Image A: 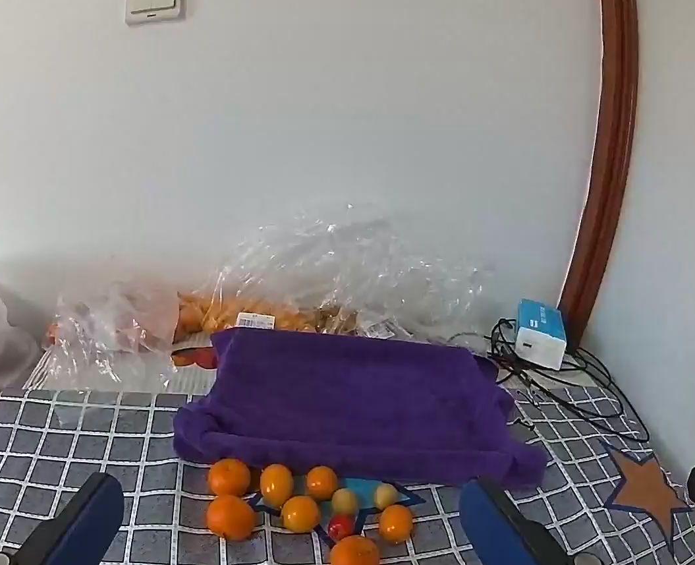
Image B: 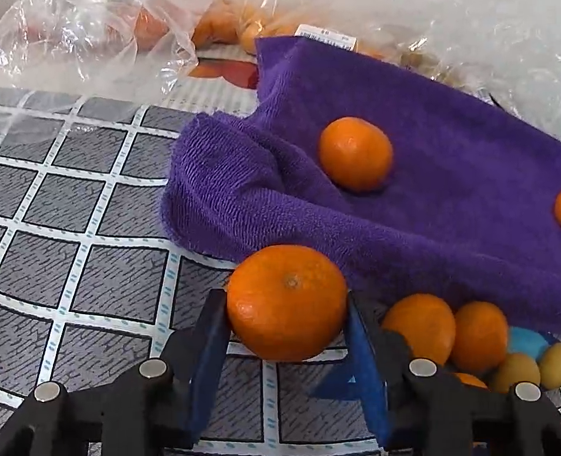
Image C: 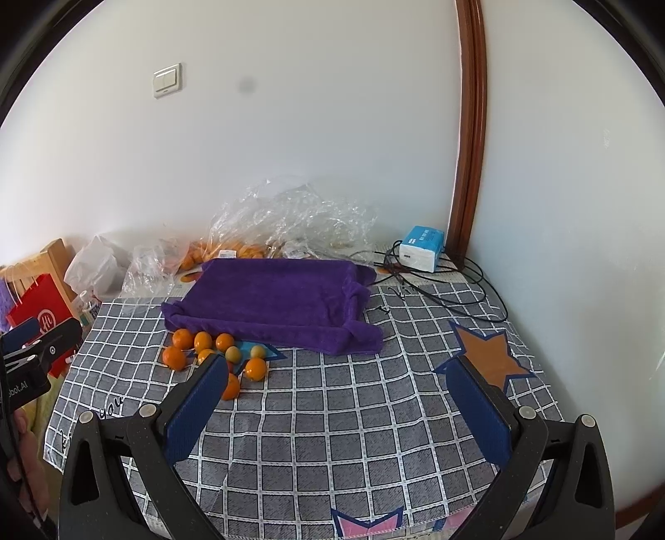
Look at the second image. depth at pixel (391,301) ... 5.9 inches.
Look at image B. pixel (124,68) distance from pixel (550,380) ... 12.5 inches.
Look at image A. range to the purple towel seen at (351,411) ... 18.1 inches.
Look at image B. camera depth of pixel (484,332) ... 5.2 inches.
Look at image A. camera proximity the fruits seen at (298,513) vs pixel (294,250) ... The fruits seen at (298,513).
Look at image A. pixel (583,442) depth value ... 17.9 inches.
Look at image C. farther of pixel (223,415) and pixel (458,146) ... Pixel (458,146).
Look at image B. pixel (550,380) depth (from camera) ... 5.4 inches.
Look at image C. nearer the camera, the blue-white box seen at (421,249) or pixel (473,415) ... Pixel (473,415).
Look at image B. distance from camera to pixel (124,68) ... 8.3 inches.
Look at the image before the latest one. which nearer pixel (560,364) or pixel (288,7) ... Pixel (560,364).
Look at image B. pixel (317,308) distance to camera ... 4.1 inches.
